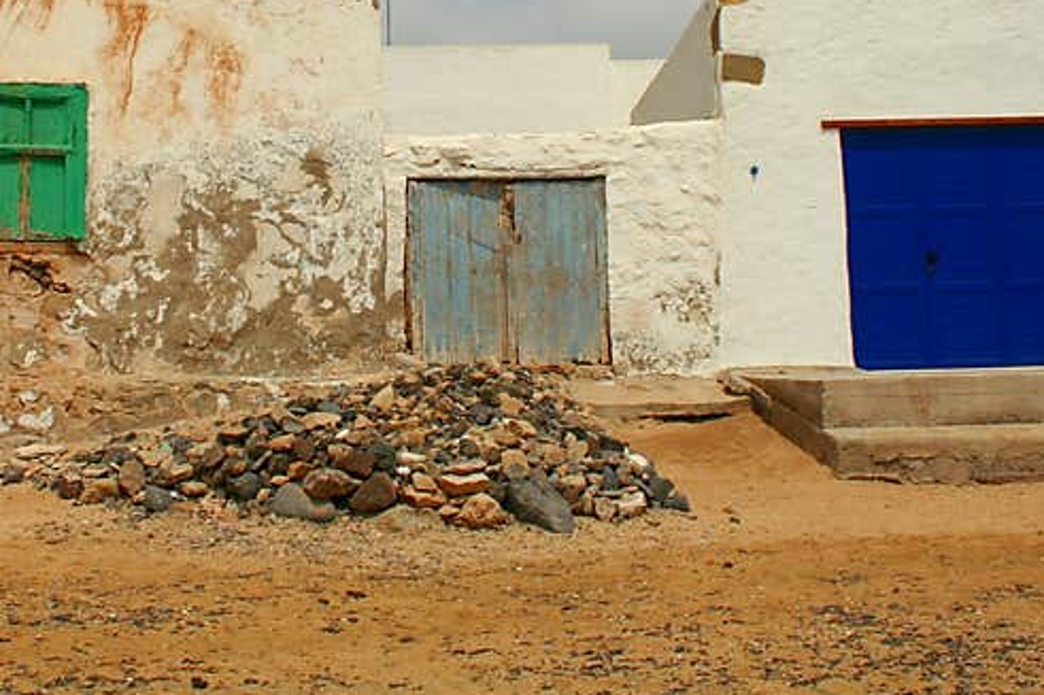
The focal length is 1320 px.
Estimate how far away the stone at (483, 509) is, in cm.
711.1
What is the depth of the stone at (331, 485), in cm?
731.2
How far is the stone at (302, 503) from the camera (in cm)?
732.4
